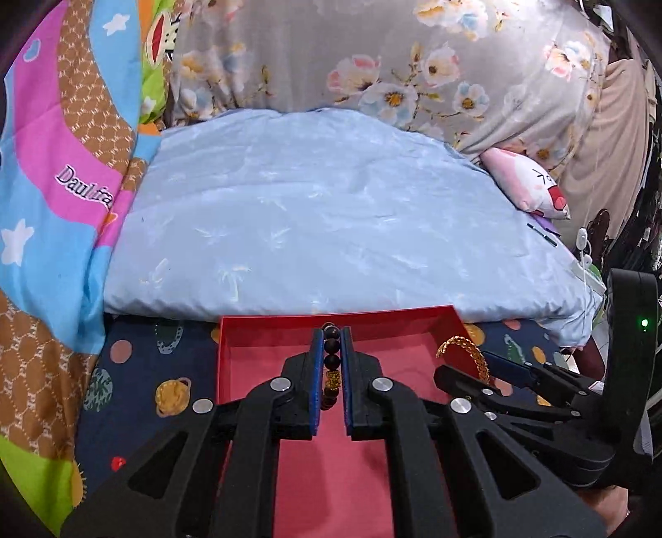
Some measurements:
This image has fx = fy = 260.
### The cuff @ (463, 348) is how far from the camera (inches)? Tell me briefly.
Close to 9.0 in.

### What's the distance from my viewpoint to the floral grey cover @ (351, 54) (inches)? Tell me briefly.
It's about 24.7 in away.

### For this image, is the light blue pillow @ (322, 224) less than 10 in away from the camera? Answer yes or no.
No

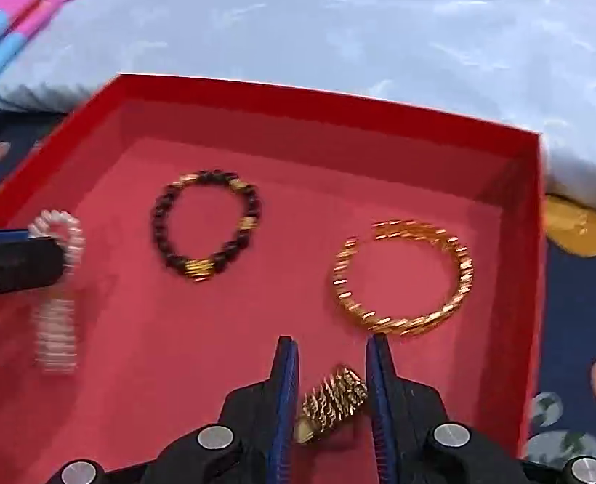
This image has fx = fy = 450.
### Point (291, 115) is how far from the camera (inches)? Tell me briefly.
Close to 8.8 in.

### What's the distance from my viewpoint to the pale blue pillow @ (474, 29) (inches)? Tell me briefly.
It's about 10.8 in away.

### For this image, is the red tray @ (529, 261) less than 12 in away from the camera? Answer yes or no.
Yes

